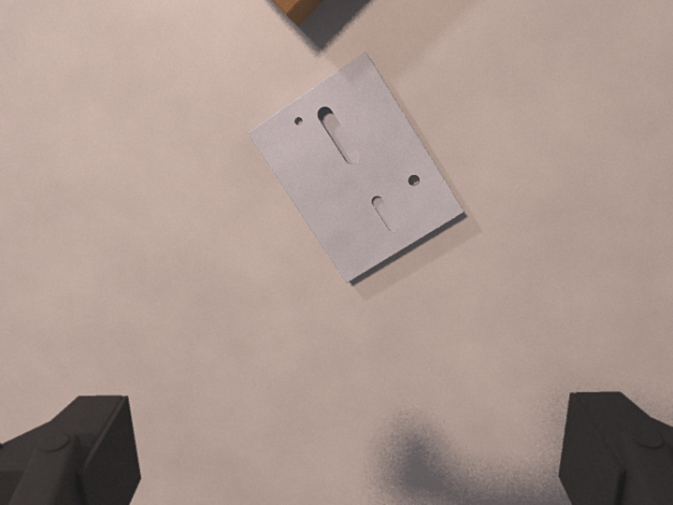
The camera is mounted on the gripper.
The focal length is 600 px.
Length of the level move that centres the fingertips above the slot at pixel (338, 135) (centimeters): 6
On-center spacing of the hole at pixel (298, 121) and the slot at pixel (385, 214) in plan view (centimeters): 7
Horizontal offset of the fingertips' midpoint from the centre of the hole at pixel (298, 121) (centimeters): 8
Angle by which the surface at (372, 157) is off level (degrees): 0
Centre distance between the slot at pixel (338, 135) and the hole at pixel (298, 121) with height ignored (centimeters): 2
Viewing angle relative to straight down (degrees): 14
